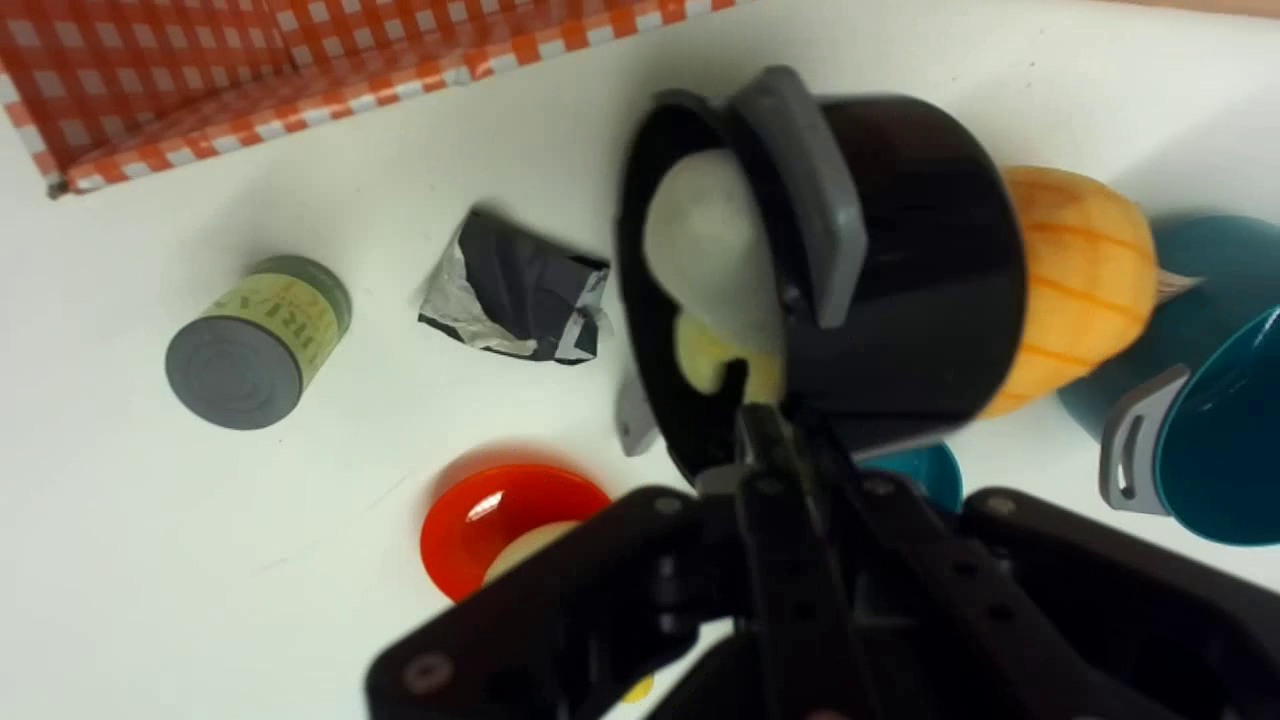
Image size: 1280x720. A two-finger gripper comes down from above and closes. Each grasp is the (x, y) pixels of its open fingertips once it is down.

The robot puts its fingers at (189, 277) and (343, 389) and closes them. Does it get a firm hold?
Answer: Yes

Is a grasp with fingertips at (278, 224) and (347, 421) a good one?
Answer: Yes

